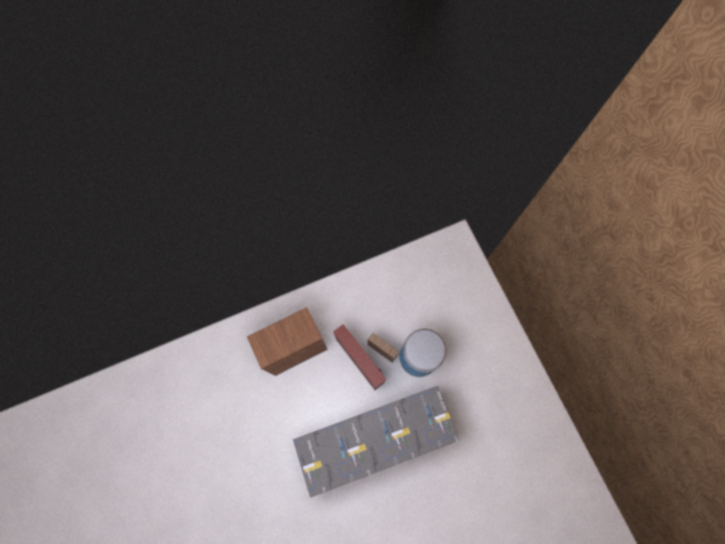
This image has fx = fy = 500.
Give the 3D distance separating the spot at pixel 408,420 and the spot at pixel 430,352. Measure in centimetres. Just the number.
12
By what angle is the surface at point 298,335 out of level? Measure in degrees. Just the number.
0
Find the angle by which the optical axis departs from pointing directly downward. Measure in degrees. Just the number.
17
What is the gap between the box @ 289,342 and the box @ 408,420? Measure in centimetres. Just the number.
12
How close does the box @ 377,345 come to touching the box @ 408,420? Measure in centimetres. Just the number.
7
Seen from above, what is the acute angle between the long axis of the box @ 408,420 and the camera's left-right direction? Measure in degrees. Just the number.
20
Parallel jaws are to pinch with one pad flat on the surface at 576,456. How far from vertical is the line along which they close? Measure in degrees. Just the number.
0
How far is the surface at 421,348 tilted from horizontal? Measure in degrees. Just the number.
0
